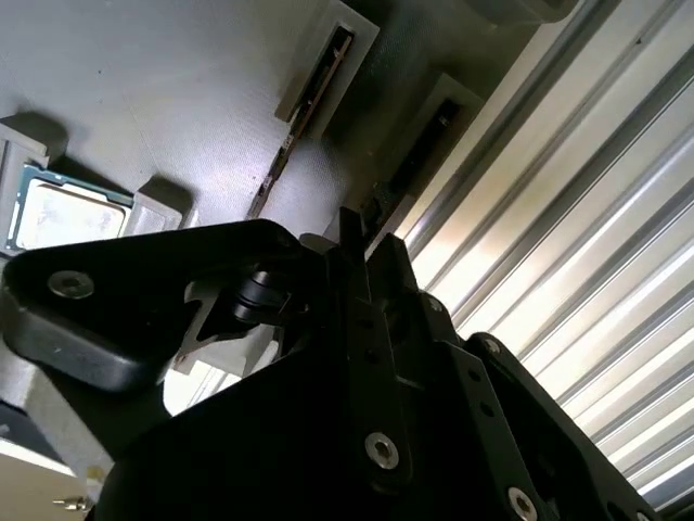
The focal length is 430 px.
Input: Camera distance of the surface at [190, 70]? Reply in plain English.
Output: Estimated at 13.8 centimeters.
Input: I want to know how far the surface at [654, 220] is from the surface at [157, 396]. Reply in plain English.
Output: approx 18.8 centimeters
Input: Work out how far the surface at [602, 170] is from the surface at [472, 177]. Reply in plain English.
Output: Just about 4.9 centimeters.
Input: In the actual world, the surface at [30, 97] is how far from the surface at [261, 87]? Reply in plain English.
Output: I get 7.8 centimeters.
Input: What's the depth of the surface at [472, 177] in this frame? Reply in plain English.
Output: Maybe 16.2 centimeters.
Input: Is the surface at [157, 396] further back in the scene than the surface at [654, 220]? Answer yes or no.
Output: no
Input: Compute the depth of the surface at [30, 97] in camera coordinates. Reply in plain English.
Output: It's roughly 14.2 centimeters from the lens.
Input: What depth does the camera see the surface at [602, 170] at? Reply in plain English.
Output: I'd say 16.0 centimeters.
